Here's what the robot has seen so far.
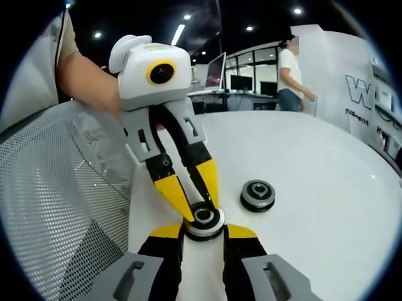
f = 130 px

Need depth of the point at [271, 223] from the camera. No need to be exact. Roughly 0.12 m from the viewpoint.
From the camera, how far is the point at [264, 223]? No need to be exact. Its depth is about 0.13 m.
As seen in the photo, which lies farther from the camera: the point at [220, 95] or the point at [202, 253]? The point at [220, 95], by depth.
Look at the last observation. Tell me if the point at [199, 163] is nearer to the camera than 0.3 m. Yes
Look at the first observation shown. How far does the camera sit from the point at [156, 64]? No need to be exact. The camera is 0.07 m from the point at [156, 64].
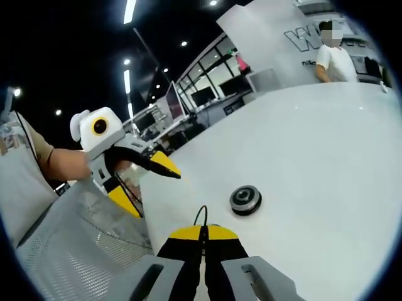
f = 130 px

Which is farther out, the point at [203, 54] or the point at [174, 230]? The point at [203, 54].
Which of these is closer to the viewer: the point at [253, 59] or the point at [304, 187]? Looks like the point at [304, 187].
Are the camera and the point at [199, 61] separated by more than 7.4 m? No
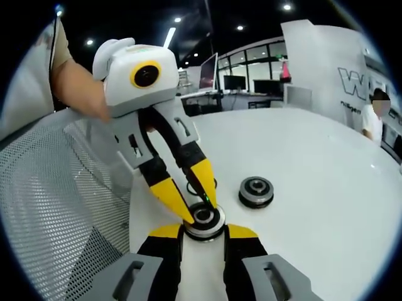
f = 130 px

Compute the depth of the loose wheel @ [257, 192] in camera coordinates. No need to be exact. That's 0.14 m.
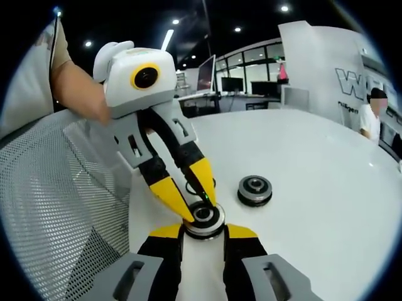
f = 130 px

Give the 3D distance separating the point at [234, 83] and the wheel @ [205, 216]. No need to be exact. The distance is about 2.69 m.
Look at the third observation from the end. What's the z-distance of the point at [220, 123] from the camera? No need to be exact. Around 0.71 m.
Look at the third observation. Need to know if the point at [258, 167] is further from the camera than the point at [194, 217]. Yes
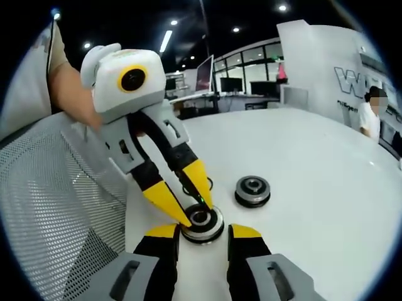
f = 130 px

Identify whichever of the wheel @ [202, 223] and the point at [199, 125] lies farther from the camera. It would be the point at [199, 125].
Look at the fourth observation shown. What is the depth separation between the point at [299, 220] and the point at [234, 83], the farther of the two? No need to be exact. My estimate is 2.13 m.
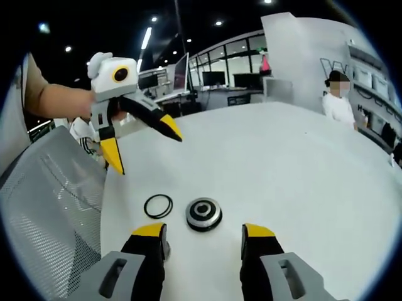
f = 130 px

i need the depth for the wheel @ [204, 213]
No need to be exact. Approximately 0.14 m.
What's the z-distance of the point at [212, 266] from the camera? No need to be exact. I'd estimate 0.10 m.
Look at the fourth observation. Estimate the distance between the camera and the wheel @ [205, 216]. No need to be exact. It's roughly 0.12 m from the lens.
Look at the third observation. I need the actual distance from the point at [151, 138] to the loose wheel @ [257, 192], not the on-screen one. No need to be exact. About 0.35 m apart.
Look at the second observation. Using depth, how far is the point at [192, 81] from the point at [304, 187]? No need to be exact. Roughly 4.60 m.
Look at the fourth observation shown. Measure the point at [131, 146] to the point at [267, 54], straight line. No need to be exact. Straight line: 3.70 m.
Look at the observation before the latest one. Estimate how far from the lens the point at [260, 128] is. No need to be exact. Somewhere near 0.40 m.
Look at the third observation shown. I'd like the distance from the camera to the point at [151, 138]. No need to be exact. Roughly 0.39 m from the viewpoint.
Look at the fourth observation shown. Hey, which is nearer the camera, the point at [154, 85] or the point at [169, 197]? The point at [154, 85], it seems.
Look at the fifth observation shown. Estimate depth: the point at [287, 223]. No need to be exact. Around 0.11 m.
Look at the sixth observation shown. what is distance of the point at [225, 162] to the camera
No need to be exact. Around 0.26 m.
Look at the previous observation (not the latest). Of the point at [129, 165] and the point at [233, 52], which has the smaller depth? the point at [129, 165]
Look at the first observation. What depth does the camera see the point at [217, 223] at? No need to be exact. Maybe 0.11 m.
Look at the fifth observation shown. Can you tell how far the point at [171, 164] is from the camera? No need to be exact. Roughly 0.13 m from the viewpoint.
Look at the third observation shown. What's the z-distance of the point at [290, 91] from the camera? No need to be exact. Approximately 1.24 m.
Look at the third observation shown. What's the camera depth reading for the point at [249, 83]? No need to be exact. Roughly 3.19 m.
